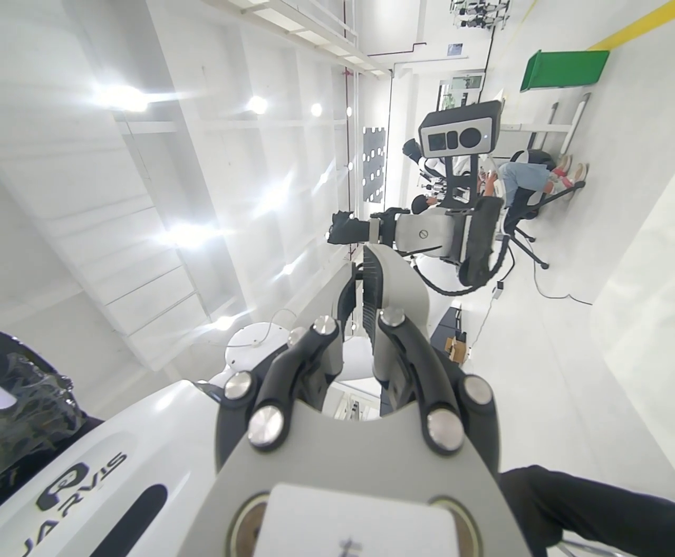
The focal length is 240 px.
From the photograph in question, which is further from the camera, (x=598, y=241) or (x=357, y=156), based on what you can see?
(x=357, y=156)

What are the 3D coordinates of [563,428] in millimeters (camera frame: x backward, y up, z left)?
(-1451, -1037, -1273)

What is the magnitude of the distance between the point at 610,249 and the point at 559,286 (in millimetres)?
501

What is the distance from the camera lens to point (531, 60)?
1.849 meters

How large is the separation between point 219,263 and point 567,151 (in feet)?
17.414

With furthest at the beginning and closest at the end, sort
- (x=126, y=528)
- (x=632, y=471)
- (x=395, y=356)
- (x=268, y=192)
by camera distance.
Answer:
(x=268, y=192)
(x=632, y=471)
(x=126, y=528)
(x=395, y=356)

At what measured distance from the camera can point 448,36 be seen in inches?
227.13

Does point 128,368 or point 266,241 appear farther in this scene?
point 266,241

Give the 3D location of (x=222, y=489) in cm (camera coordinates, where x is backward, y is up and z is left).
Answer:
(-5.0, -4.8, 2.9)

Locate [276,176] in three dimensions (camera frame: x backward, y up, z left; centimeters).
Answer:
(-510.3, 183.4, 178.2)

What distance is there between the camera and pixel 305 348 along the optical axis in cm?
7.9

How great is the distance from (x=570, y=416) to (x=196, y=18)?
21.008ft

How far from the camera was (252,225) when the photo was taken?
4832mm

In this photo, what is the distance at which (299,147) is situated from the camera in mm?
5594

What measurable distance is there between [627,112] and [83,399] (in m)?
6.398

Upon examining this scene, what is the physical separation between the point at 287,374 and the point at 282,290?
19.808ft

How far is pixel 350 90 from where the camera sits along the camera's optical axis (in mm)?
6795

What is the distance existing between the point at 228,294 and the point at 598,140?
5.632m

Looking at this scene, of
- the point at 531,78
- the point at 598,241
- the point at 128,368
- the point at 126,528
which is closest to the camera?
the point at 126,528

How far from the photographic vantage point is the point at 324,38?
5.070 meters

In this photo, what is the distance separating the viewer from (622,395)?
1107mm

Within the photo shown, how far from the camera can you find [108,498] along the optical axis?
0.704 ft

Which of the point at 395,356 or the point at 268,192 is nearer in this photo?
the point at 395,356
